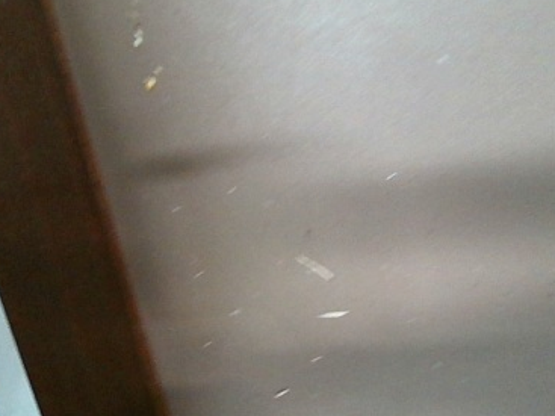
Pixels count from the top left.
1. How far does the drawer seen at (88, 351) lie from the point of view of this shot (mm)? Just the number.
227
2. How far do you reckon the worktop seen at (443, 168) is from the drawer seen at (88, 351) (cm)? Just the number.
16
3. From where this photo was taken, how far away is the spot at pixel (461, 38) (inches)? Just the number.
9
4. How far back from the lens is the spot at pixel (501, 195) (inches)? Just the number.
9
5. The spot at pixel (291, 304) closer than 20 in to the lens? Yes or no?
yes
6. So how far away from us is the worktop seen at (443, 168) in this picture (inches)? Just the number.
9
